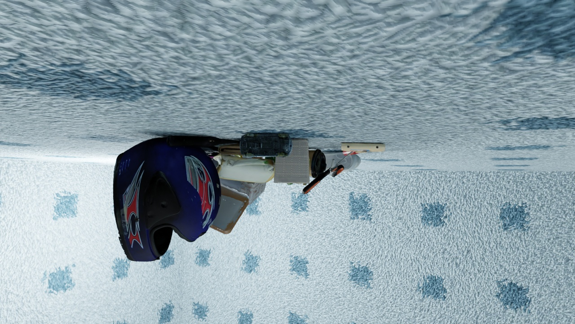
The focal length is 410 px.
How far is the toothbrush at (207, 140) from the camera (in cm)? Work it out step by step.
Edge pixels: (167, 140), (239, 142)
True size across the view: about 17.6 cm
Apparent size = sqrt((239 - 167)^2 + (142 - 140)^2) = 72 px
Depth = focal length * true size / apparent size = 410 * 17.6 / 72 = 100.2 cm
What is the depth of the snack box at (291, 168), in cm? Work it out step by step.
Edge pixels: (274, 166), (309, 166)
True size across the view: about 10.3 cm
Apparent size = 309 - 274 = 35 px
Depth = focal length * true size / apparent size = 410 * 10.3 / 35 = 120.7 cm
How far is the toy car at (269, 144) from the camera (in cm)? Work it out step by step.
Edge pixels: (239, 144), (292, 144)
True size across the view: about 11.8 cm
Apparent size = 292 - 239 = 53 px
Depth = focal length * true size / apparent size = 410 * 11.8 / 53 = 91.3 cm
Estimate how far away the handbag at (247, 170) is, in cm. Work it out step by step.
Edge pixels: (214, 159), (274, 166)
True size across the view: about 16.3 cm
Apparent size = sqrt((274 - 214)^2 + (166 - 159)^2) = 60 px
Depth = focal length * true size / apparent size = 410 * 16.3 / 60 = 111.4 cm
